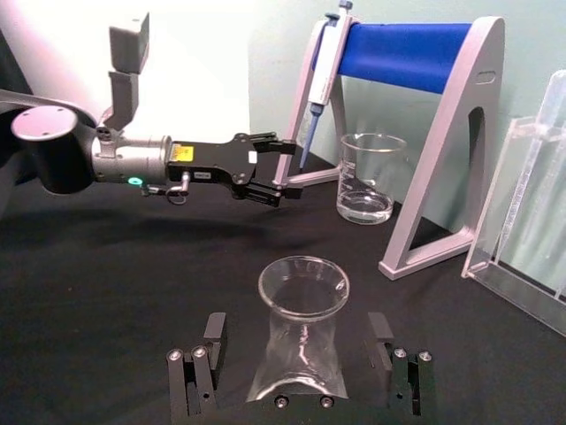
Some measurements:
camera-to-point (19, 286) distance (mm) = 385
camera-to-point (305, 293) distance (mm) = 195
camera-to-point (195, 276) distance (mm) = 404
camera-to-point (544, 126) distance (mm) = 320
